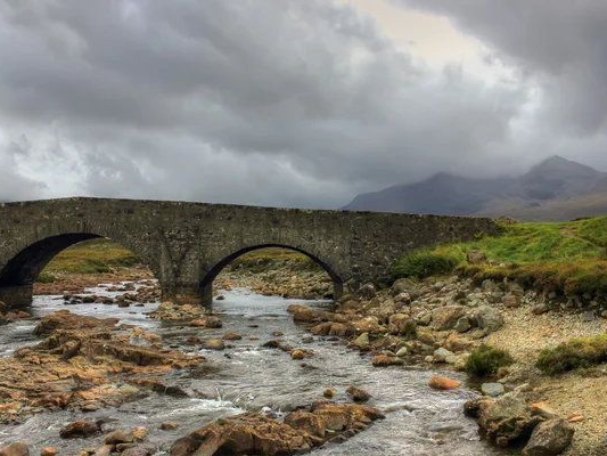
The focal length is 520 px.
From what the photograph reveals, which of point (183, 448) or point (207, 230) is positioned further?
point (207, 230)

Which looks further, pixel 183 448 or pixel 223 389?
pixel 223 389

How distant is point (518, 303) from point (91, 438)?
13.1 meters

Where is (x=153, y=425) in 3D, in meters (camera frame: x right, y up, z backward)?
(-2.79, -3.67, -9.70)

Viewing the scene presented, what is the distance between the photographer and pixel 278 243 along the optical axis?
90.5 ft

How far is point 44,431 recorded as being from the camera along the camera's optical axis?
9.43 m

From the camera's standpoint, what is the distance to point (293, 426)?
9178 mm

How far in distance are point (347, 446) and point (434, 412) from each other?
231cm

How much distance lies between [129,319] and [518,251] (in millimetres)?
19258

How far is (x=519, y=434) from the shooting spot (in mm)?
8143

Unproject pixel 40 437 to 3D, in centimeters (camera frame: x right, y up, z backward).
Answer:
(-462, -367, -915)

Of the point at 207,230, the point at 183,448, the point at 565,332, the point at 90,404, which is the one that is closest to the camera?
the point at 183,448

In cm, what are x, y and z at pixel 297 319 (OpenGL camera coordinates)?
(-26, -411, -2348)

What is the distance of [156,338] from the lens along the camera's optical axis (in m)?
18.5

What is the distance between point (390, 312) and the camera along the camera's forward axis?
21.3 m

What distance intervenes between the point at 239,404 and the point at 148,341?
26.8ft

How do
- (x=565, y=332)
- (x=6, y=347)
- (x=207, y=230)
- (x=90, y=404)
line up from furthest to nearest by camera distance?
(x=207, y=230) > (x=6, y=347) > (x=565, y=332) > (x=90, y=404)

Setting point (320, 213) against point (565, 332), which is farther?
point (320, 213)

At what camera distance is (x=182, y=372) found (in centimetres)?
1380

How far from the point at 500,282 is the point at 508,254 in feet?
25.0

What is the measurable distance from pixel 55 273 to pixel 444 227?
40.3 meters

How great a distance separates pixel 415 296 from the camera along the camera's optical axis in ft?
75.9

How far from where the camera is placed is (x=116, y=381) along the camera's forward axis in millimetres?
12777
